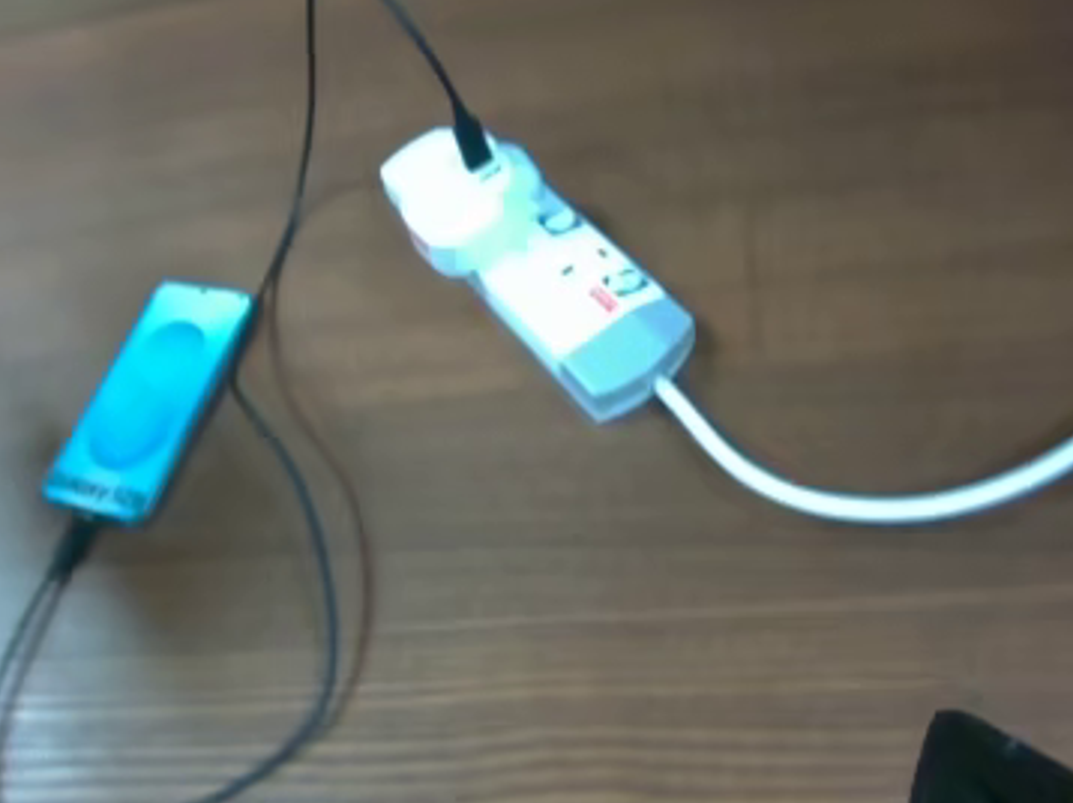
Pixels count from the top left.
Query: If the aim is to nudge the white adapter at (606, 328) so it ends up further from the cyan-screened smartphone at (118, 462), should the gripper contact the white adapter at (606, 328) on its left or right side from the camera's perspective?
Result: left
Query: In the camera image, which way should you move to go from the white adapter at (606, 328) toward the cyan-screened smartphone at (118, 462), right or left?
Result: left
